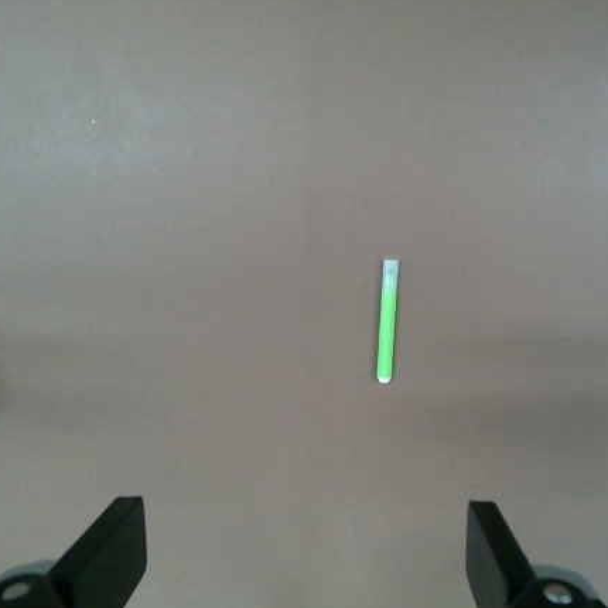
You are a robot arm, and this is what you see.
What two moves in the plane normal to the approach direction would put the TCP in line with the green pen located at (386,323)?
You'd go 5.5 cm to the right and 0.0 cm up.
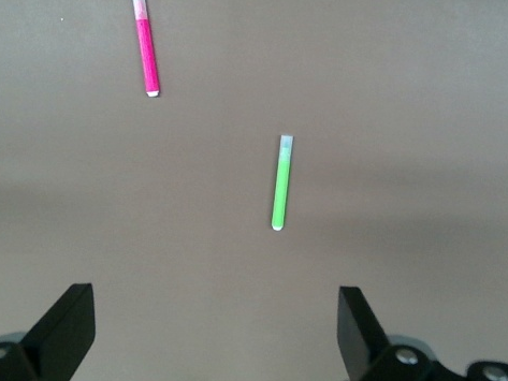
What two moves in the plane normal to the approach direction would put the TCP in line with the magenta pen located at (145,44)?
You'd go 11.8 cm to the left and 14.6 cm up.
